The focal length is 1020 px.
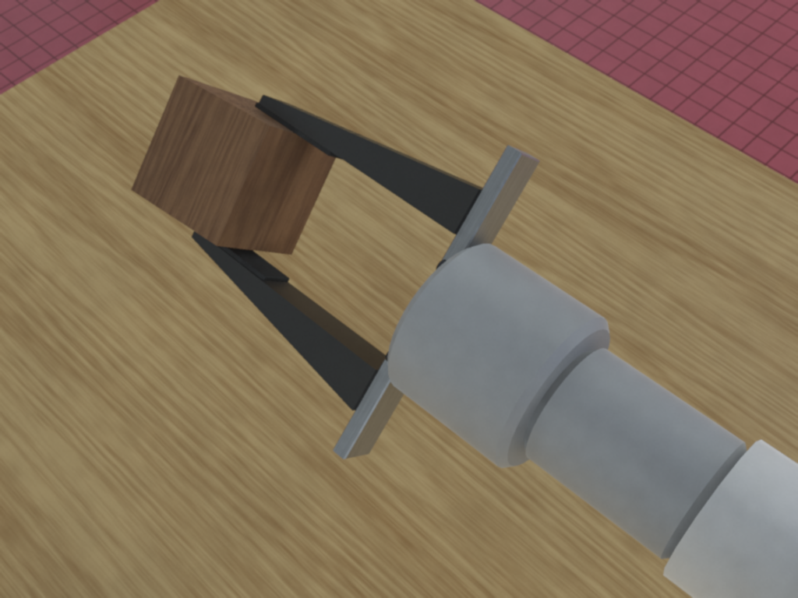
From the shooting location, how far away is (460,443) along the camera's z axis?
1.378ft

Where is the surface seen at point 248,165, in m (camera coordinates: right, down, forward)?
(-0.053, -0.047, 0.357)

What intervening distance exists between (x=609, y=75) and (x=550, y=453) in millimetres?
1512

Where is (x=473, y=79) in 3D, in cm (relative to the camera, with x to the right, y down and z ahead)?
(4.0, -11.9, 55.0)

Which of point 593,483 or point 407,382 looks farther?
point 407,382

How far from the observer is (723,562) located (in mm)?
276

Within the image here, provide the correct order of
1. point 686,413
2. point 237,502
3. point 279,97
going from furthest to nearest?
point 279,97, point 237,502, point 686,413

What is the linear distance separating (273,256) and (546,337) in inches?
8.25

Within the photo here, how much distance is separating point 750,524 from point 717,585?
0.020 meters

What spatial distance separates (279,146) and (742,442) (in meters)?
0.184

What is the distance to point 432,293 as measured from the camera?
0.316 m

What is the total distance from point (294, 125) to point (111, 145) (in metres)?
0.201

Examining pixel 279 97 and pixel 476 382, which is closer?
pixel 476 382

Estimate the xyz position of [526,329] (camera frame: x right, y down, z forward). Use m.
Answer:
(0.038, 0.009, 0.305)

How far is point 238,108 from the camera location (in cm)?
36.0

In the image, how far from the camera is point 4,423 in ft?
1.424

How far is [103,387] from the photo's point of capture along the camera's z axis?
44.3cm

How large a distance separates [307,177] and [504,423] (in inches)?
5.30

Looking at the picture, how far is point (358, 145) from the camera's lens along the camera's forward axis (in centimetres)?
35.2

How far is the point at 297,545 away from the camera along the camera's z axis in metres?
0.396

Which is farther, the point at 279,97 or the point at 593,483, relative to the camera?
the point at 279,97

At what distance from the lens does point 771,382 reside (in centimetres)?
43.2

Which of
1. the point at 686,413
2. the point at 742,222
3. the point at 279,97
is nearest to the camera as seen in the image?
the point at 686,413
